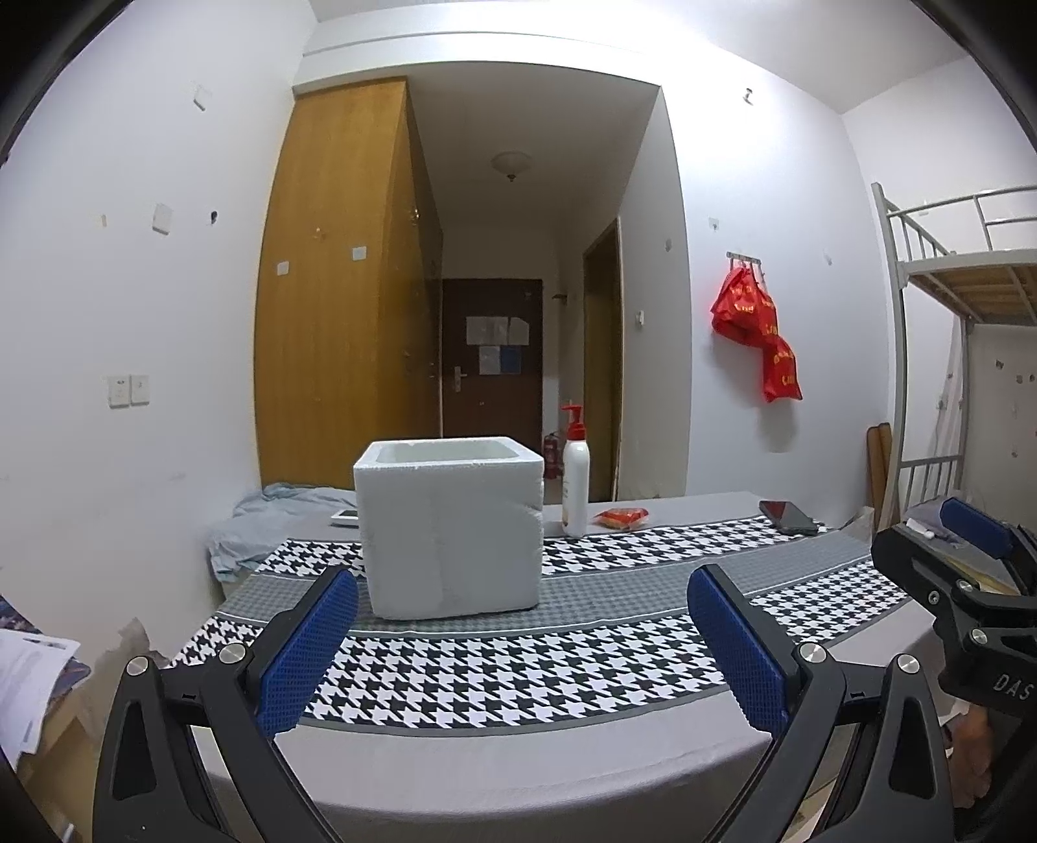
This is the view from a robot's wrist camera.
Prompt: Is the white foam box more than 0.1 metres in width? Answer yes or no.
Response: Yes

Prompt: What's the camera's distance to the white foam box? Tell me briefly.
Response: From the lens, the white foam box is about 0.359 metres away.

